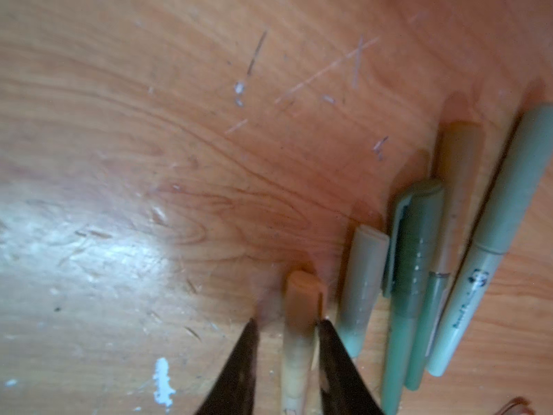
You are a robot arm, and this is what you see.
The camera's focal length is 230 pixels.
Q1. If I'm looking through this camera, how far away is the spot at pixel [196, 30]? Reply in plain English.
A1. I'd say 61 mm.

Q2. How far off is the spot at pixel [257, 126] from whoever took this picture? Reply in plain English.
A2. Its depth is about 72 mm.

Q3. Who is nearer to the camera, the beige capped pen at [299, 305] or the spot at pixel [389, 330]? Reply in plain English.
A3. The beige capped pen at [299, 305] is nearer.

